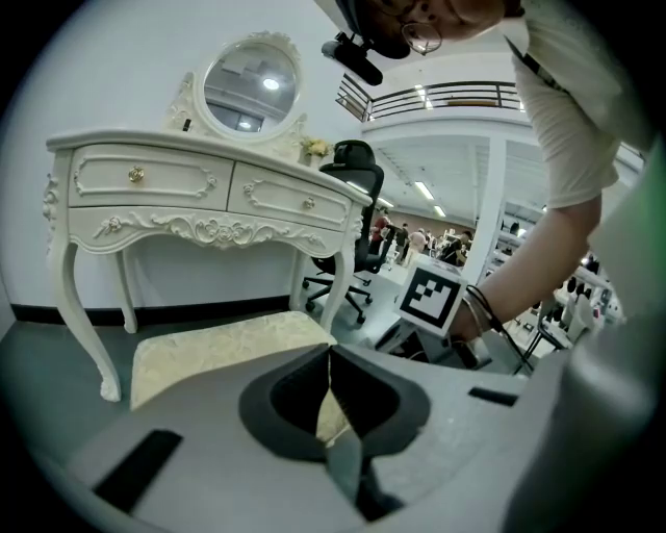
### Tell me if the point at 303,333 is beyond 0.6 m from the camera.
Nope.

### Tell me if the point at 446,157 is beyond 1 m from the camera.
Yep.

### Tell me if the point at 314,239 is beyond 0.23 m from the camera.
Yep.

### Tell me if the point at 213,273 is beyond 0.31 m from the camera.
Yep.

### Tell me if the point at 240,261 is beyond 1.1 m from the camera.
Nope.

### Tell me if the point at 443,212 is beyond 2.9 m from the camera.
Yep.

